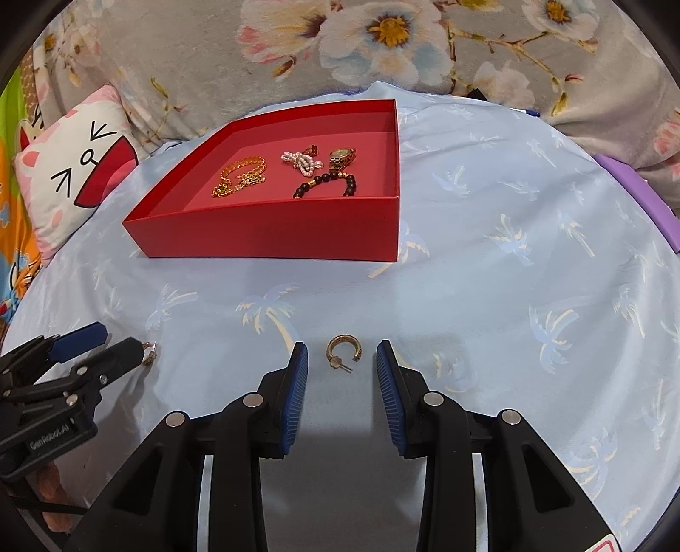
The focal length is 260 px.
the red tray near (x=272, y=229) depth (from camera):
16 centimetres
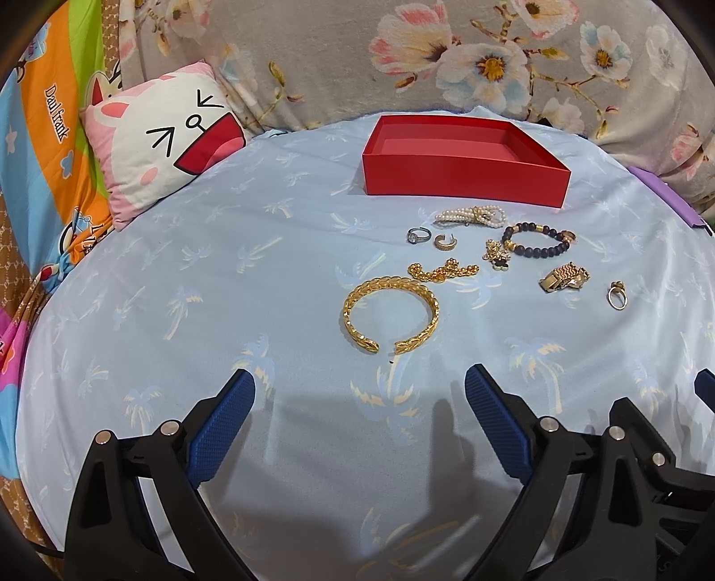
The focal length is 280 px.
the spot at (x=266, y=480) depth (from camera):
11 centimetres
